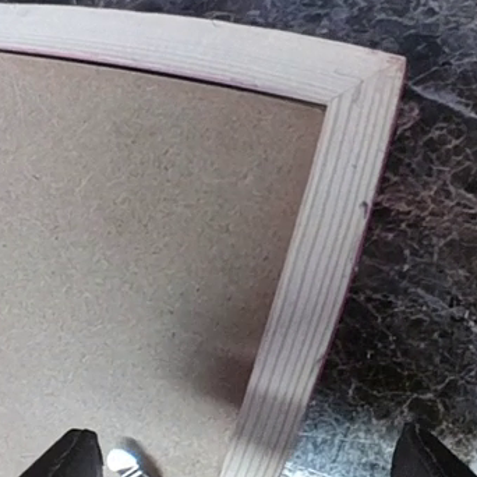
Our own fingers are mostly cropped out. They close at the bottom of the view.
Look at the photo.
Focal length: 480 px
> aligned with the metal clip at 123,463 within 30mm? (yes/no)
no
